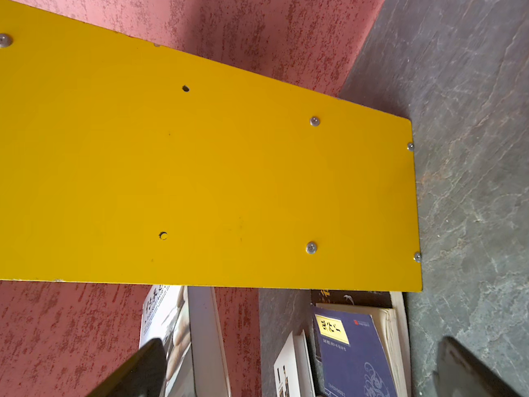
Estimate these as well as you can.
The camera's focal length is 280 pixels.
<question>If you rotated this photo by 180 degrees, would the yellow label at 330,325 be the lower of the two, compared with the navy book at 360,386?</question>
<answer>Yes.</answer>
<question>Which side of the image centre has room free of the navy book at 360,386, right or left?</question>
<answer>Left.</answer>
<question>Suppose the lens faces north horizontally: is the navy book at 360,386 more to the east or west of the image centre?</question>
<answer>East.</answer>
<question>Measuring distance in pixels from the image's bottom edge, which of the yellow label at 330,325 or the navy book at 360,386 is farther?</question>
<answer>The yellow label.</answer>
